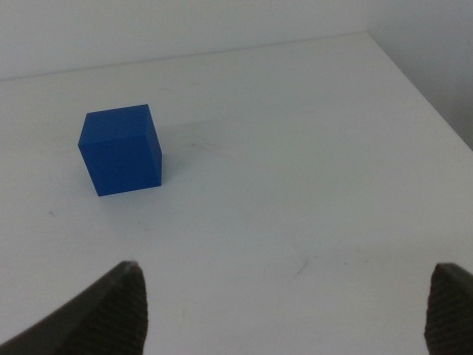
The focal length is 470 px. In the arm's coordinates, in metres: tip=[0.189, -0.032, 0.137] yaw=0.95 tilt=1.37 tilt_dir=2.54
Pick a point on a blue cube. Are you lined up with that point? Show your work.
Blue cube: pixel (120, 148)
Spot straight below the gripper: below the image
Gap right in the image: about -0.124 m
Gap up in the image: about 0.230 m
Image right, in the arm's axes = (cos(yaw), sin(yaw)) = (cos(0.95), sin(0.95)) = (0.582, 0.813)
Image up, in the arm's axes = (-sin(yaw), cos(yaw)) = (-0.813, 0.582)
Move = gap right * image right + gap up * image up = -0.124 * (0.582, 0.813) + 0.230 * (-0.813, 0.582) = (-0.259, 0.033) m
Goal = tip + move = (0.189, -0.032) + (-0.259, 0.033) = (-0.070, 0.001) m
Distance to move = sqrt((-0.259)^2 + 0.033^2) = 0.261 m
Lined up (within 0.02 m)? 0.261 >= 0.02, so no
